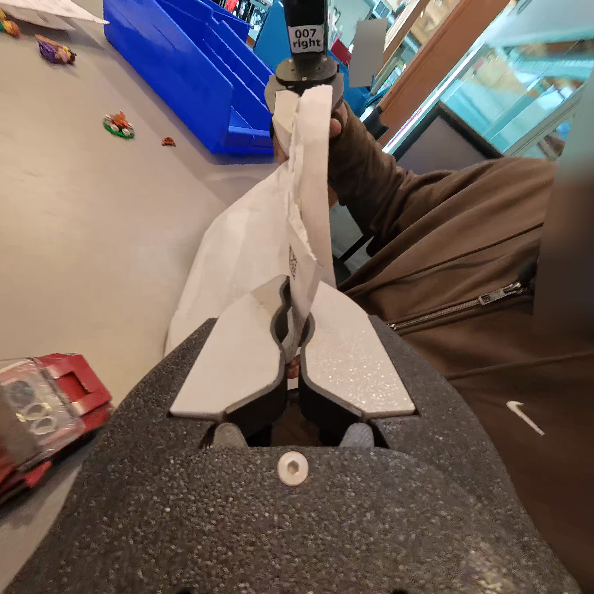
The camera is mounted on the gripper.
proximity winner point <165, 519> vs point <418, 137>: point <165, 519>
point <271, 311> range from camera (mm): 98
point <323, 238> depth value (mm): 110
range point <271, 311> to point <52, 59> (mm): 462
